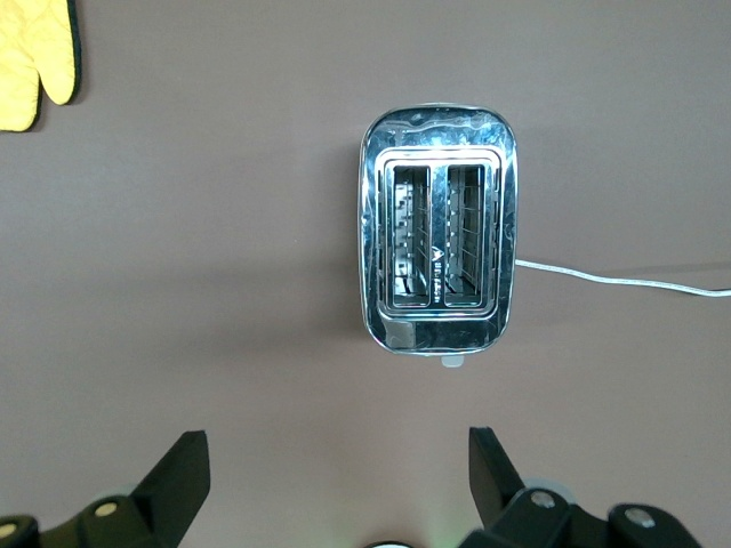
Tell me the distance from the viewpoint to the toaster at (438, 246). Approximately 43.7cm
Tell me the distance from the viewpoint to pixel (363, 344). Approximately 64.6cm
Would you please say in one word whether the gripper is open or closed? Open
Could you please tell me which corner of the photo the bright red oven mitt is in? The mitt in the top left corner is actually yellow, not red.
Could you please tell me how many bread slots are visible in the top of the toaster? Two slots
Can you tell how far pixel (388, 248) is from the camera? Approximately 44.1cm
